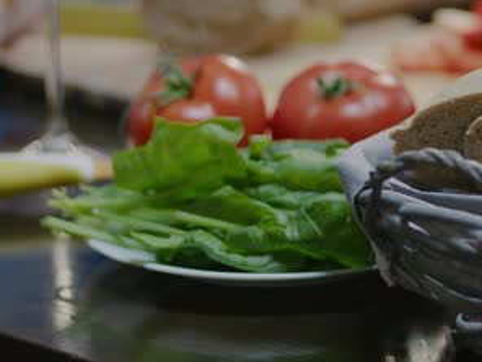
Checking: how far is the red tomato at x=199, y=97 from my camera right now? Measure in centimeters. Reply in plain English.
The estimated depth of the red tomato at x=199, y=97 from the camera is 115.3 centimeters.
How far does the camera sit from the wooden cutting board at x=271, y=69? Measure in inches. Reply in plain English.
In this image, the depth of the wooden cutting board at x=271, y=69 is roughly 59.0 inches.
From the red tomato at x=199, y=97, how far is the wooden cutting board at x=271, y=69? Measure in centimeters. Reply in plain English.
Measured point to point, the red tomato at x=199, y=97 and the wooden cutting board at x=271, y=69 are 34.7 centimeters apart.
